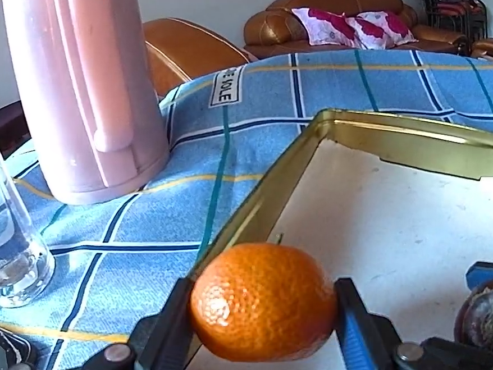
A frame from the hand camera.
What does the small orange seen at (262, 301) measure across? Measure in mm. 43mm
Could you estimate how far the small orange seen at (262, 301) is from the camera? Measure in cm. 9.0cm
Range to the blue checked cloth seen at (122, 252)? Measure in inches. 8.9in
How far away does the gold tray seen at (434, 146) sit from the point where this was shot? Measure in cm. 25.2cm
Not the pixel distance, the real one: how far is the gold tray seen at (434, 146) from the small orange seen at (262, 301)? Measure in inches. 8.8in
